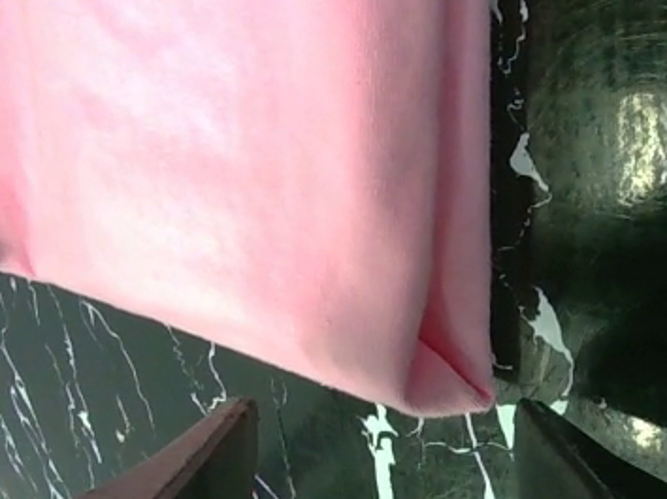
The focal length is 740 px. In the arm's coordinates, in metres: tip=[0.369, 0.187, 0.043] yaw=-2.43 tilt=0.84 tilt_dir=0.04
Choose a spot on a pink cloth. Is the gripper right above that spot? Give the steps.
Pink cloth: pixel (223, 57)
Spot straight below the gripper: (405, 402)
Error right in the picture ≈ -0.045 m
Error up in the picture ≈ 0.067 m
Picture right, in the arm's axes = (cos(yaw), sin(yaw)) = (cos(-2.43), sin(-2.43)) = (-0.757, -0.653)
Picture up, in the arm's axes = (-sin(yaw), cos(yaw)) = (0.653, -0.757)
Move = error right × picture right + error up × picture up = -0.045 × (-0.757, -0.653) + 0.067 × (0.653, -0.757) = (0.078, -0.021) m
Target = tip + move = (0.369, 0.187) + (0.078, -0.021) = (0.447, 0.166) m
Distance to move = √(0.078² + (-0.021)²) = 0.081 m
Lined up (within 0.02 m)? 0.081 ≥ 0.02, so no
